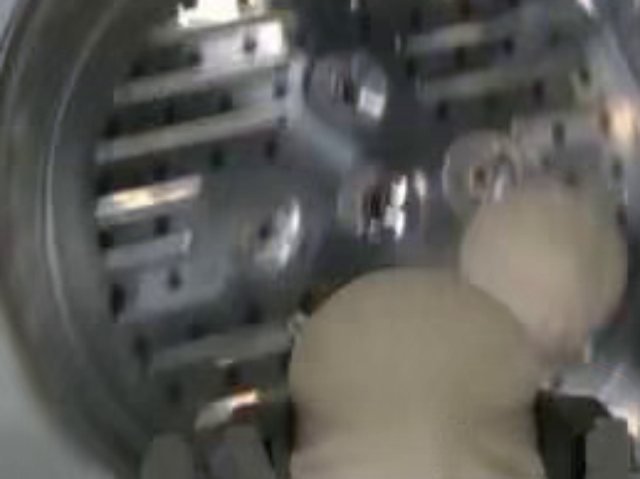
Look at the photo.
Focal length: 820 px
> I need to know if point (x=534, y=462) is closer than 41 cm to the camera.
Yes.
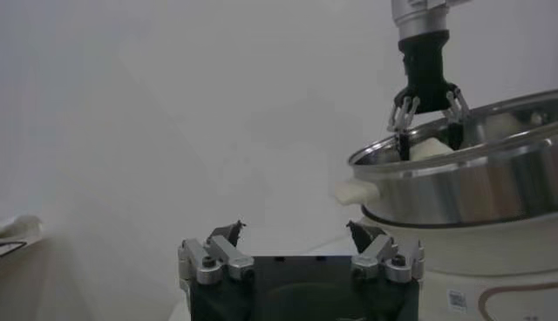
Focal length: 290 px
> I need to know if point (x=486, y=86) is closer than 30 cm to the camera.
No.
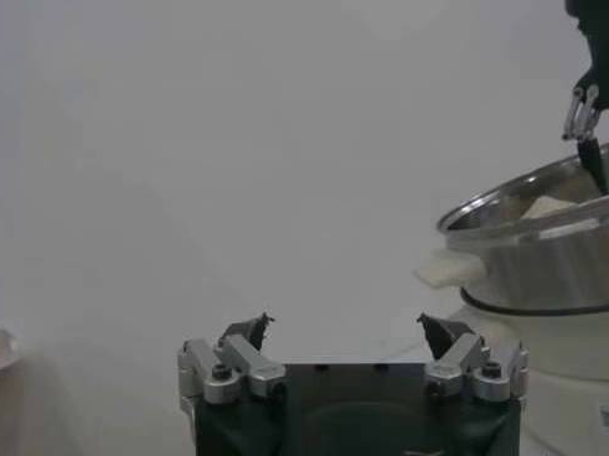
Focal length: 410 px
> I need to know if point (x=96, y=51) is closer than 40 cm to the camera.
No.
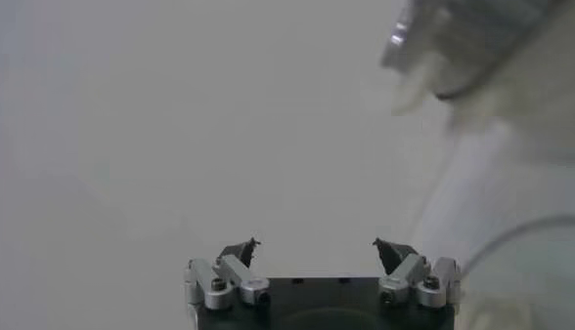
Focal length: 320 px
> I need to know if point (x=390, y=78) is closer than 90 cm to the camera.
Yes.
